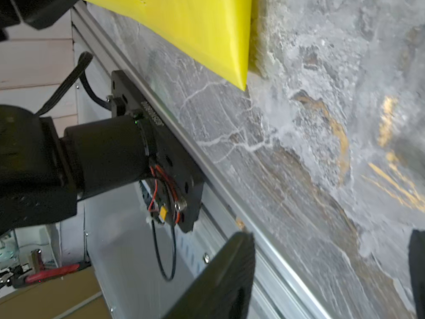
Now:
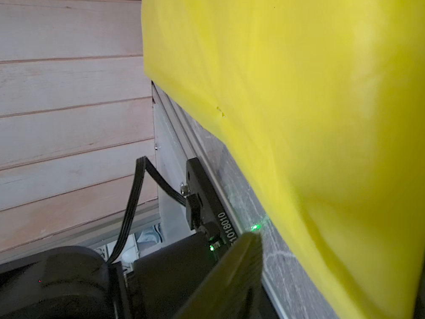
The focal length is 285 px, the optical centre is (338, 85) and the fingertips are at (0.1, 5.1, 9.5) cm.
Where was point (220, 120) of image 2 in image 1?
[143, 8]
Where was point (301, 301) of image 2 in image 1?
[202, 123]
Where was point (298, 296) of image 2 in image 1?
[200, 121]
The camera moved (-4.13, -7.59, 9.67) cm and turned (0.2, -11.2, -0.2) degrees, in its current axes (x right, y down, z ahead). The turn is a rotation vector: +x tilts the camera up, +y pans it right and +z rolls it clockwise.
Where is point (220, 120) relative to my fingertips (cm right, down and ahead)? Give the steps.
Same point in image 1: (143, 8)
Lens distortion: small, but non-square pixels can throw off triangulation
Depth ≈ 15.5 cm
Right of the camera = (x - centre x) * depth / focal length = (220 - 338) * 15.5 / 285 = -6.4 cm
Down from the camera = (y - centre y) * depth / focal length = (120 - 85) * 15.5 / 285 = 1.9 cm
From the fingertips = (right, down, depth) - fingertips = (-6.4, 1.9, 15.5) - (0.1, 5.1, 9.5) = (-6.5, -3.2, 6.0) cm
If I closed now, would that point be between the fingertips? no
